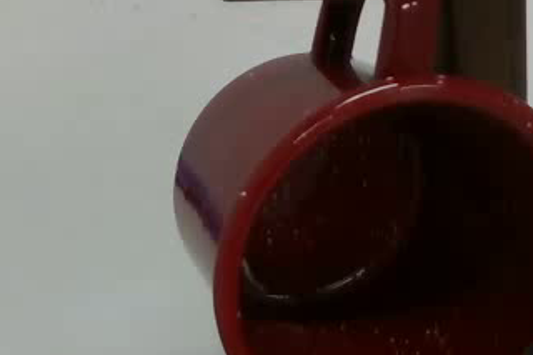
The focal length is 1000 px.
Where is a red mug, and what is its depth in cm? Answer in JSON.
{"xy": [383, 225], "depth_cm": 34.1}
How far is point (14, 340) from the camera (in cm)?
57.6
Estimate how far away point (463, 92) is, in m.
0.250
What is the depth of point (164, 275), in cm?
57.3
